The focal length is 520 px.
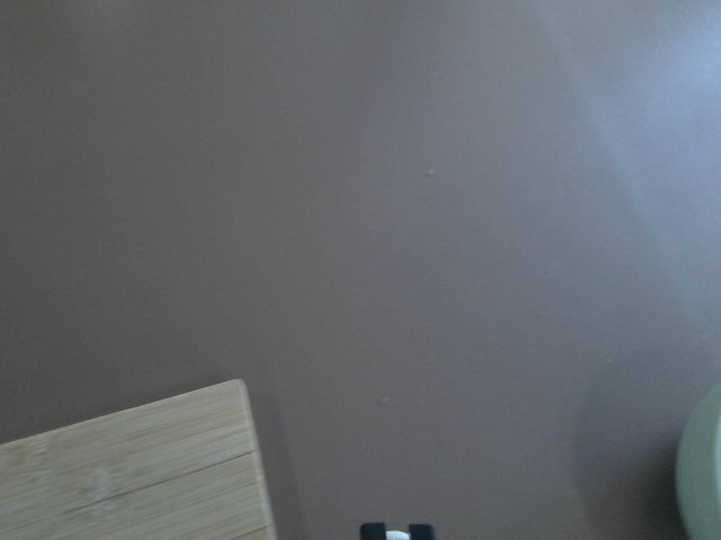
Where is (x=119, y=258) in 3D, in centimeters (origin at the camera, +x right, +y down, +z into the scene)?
(-12.4, -0.8, 27.0)

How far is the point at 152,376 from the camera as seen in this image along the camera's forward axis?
0.251 m

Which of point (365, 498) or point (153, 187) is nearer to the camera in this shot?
point (365, 498)

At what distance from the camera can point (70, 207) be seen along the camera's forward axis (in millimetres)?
275

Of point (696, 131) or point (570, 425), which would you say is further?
point (696, 131)

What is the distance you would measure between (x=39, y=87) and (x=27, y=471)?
21.2 cm

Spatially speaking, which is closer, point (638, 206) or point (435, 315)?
point (435, 315)

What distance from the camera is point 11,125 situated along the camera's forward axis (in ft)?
0.938

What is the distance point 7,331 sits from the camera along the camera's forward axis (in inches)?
9.66

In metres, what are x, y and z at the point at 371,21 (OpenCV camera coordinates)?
(0.007, -0.180, 0.375)

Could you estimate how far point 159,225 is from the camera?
0.925 feet

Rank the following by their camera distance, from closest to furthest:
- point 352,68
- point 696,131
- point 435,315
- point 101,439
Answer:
1. point 101,439
2. point 435,315
3. point 352,68
4. point 696,131

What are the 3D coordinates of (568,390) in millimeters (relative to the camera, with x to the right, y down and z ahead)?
(117, 67, 296)

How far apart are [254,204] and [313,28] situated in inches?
5.75

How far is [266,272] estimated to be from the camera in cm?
28.5

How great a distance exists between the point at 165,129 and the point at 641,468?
330 mm

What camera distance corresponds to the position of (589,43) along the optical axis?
1.372ft

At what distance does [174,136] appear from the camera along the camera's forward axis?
0.999 feet

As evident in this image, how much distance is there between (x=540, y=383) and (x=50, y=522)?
0.244m

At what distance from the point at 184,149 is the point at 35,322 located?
0.122 meters

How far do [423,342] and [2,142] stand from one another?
9.92 inches

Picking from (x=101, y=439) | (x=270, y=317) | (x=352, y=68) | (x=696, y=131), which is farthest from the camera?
(x=696, y=131)

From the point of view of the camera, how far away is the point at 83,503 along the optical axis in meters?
0.213
